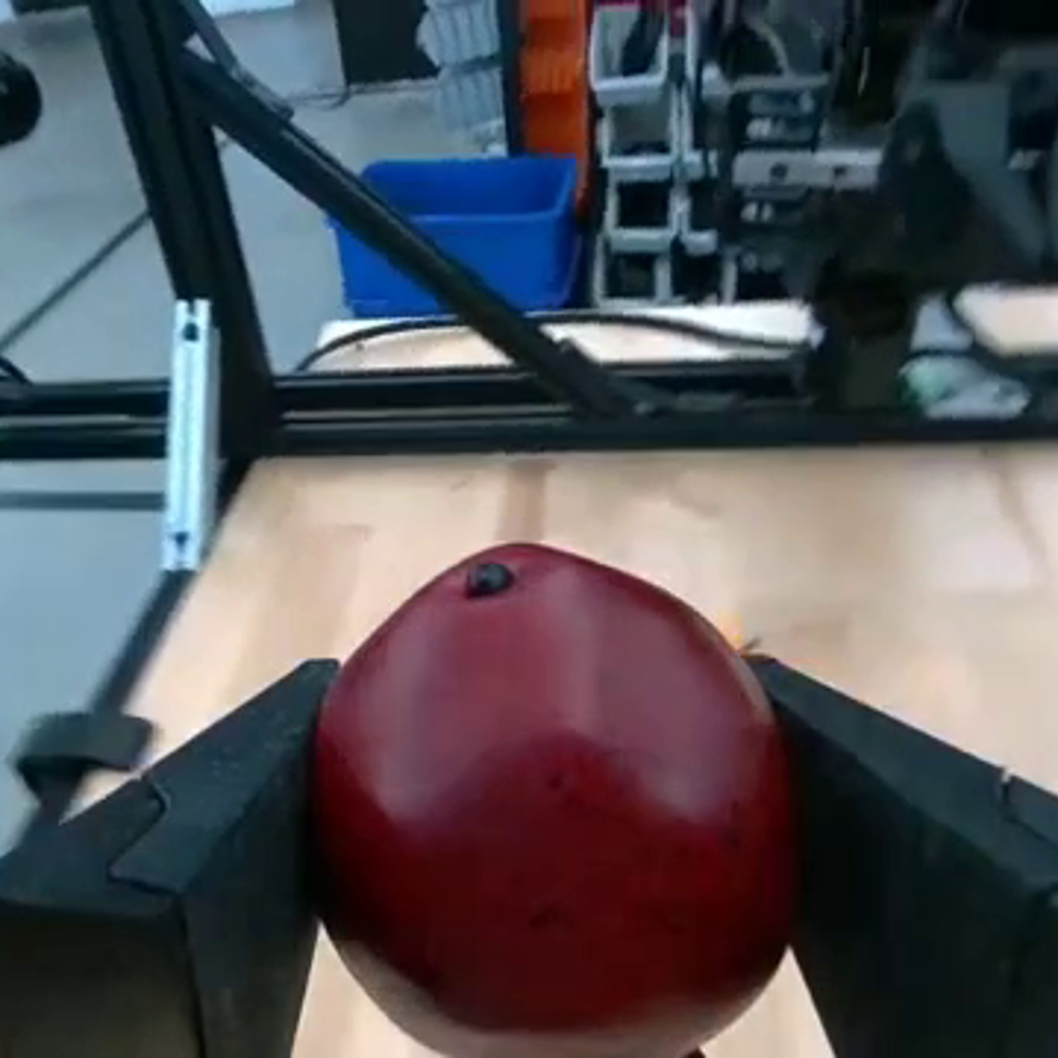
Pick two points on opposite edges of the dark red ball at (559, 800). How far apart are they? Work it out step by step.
Physical size ≈ 4.2 cm
Opposite edges: (315, 800), (792, 800)
Size in pixels = 792 - 315 = 477 px
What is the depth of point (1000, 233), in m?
0.28
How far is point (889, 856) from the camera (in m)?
0.07
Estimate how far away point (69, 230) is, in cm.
346.1
